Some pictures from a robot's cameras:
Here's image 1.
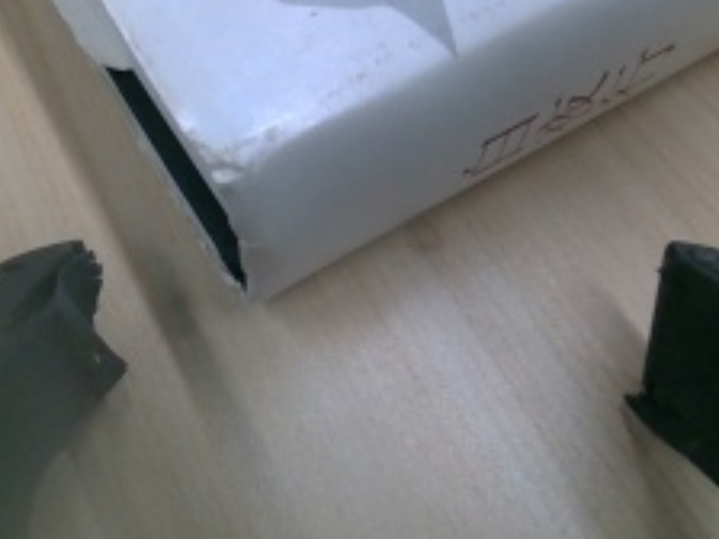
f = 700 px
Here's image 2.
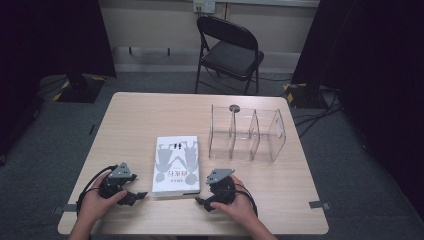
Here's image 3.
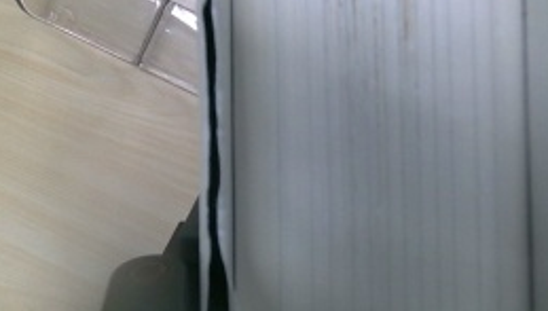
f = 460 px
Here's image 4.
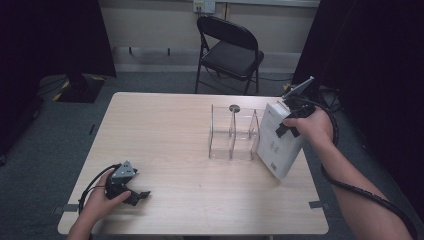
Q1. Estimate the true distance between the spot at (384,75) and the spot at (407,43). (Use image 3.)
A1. about 5 millimeters

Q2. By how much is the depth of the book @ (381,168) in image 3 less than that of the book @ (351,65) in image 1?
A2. 22 millimeters

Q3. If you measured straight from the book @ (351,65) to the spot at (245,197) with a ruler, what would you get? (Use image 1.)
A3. about 21 millimeters

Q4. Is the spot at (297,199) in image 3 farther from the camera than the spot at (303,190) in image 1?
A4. no

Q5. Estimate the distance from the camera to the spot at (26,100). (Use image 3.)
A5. about 308 millimeters

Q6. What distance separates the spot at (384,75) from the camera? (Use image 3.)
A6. about 62 millimeters

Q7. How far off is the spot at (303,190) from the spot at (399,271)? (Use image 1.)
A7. about 30 millimeters

